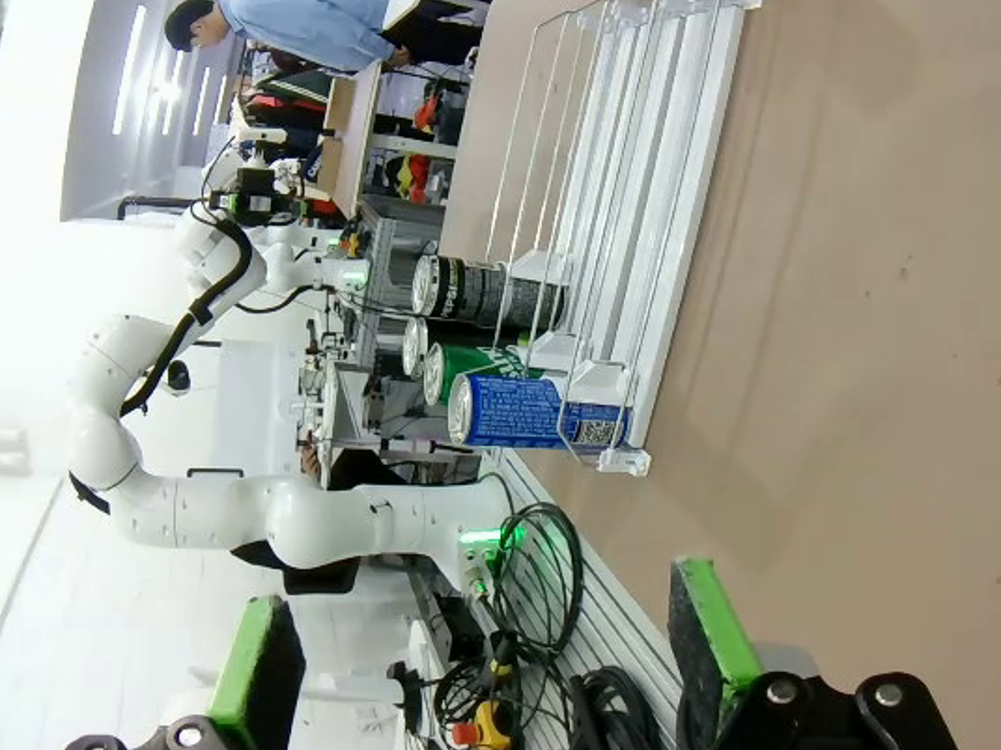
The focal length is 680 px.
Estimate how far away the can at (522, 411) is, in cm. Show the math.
Real span ~ 13.9 cm
Edge pixels: (448, 408), (629, 417)
Span in pixels = sqrt((629 - 448)**2 + (417 - 408)**2) = 181 px
Distance = focal length * real span / span in pixels = 680 * 13.9 / 181 = 52.2 cm
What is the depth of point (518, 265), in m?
0.620
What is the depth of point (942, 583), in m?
0.275
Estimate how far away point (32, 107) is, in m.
2.905
